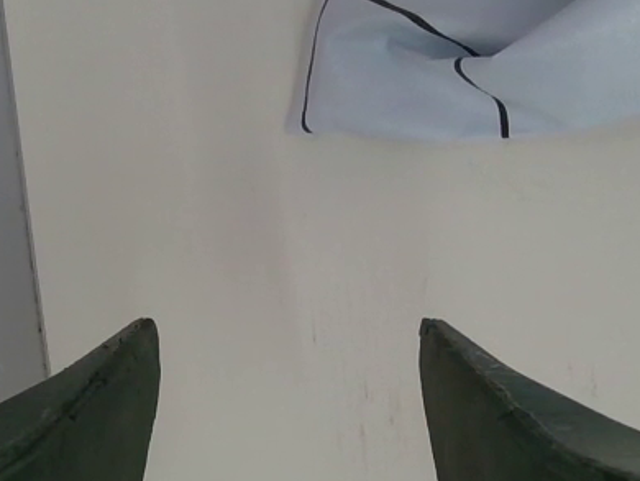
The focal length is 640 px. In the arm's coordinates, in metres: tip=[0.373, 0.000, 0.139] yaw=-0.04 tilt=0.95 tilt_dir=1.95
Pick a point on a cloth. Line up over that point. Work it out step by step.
Cloth: pixel (506, 0)
Spot straight below the gripper: (442, 290)
Offset right in the picture ≈ 0.026 m
Offset up in the picture ≈ 0.108 m
Picture right, in the arm's axes = (cos(yaw), sin(yaw)) = (cos(-0.04), sin(-0.04)) = (0.999, -0.040)
Picture up, in the arm's axes = (-sin(yaw), cos(yaw)) = (0.040, 0.999)
Move = offset right × picture right + offset up × picture up = 0.026 × (0.999, -0.040) + 0.108 × (0.040, 0.999) = (0.030, 0.107) m
New position = tip + move = (0.373, 0.000) + (0.030, 0.107) = (0.403, 0.107) m
Length of the move = √(0.030² + 0.107²) = 0.111 m
Lined up already (within 0.02 m)? 0.111 ≥ 0.02, so no
